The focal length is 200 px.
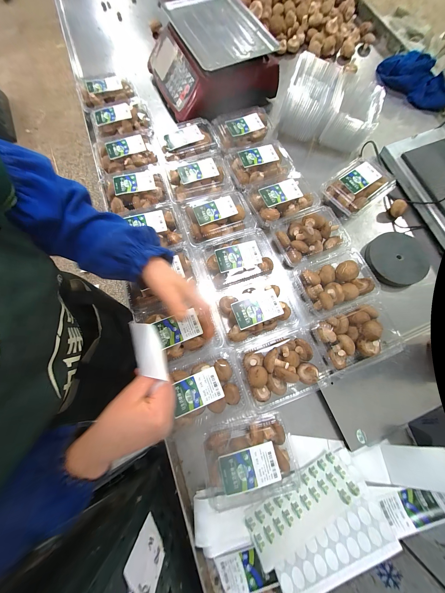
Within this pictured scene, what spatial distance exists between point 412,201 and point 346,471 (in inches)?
26.87

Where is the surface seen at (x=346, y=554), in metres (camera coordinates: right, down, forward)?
(0.209, 0.434, 0.329)

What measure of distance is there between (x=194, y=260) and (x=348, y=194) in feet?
1.448

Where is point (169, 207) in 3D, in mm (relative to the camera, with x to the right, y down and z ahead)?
(-139, -235, 518)

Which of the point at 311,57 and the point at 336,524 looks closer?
the point at 336,524

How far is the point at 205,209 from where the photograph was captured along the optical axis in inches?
19.29

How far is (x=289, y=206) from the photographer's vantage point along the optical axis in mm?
512

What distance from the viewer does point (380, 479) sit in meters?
0.366

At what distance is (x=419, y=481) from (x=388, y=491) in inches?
2.15

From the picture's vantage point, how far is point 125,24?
86.3 centimetres

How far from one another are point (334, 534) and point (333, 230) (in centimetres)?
61.1

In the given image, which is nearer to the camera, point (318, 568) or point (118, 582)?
point (118, 582)

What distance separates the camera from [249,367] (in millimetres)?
421

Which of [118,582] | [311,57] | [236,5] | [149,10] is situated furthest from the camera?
[149,10]

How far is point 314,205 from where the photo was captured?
50.4 cm

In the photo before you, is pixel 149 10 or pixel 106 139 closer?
pixel 106 139

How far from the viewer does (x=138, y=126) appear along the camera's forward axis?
591 mm

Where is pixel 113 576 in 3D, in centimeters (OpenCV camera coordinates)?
(-11.9, 30.5, 21.3)

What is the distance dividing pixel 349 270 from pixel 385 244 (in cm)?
16.4

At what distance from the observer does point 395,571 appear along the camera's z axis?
0.464m

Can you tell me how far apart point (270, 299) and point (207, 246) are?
0.670ft

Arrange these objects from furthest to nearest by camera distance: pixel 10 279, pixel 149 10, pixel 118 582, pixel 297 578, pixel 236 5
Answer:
pixel 149 10 → pixel 236 5 → pixel 297 578 → pixel 118 582 → pixel 10 279

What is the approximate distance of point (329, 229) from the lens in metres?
0.484
